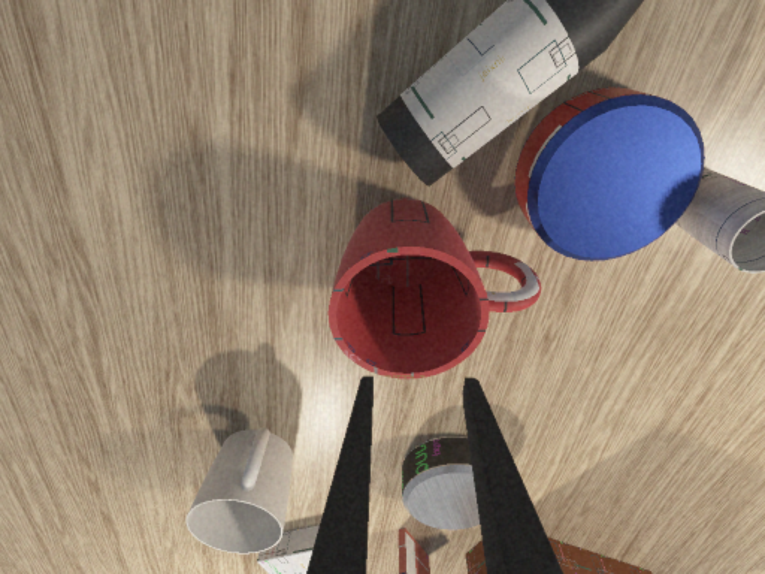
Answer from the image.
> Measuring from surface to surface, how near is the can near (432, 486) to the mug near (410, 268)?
13.9 centimetres
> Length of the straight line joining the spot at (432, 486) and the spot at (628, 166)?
26.4 centimetres
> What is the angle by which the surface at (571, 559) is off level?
90 deg
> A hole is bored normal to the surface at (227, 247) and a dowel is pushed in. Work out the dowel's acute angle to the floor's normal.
0 deg
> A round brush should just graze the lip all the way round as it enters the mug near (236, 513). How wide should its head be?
6.8 centimetres
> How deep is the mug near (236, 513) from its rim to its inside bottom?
6.2 centimetres
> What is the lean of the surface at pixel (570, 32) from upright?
87 deg
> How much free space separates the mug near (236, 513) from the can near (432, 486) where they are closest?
9.2 centimetres
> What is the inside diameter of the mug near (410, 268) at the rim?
6.8 centimetres
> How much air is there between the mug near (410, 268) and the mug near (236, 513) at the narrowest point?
13.4 centimetres
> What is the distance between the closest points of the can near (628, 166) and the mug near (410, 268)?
1.5 centimetres
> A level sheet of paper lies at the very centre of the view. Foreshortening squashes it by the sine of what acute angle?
59 deg
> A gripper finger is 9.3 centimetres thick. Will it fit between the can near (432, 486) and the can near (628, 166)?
yes
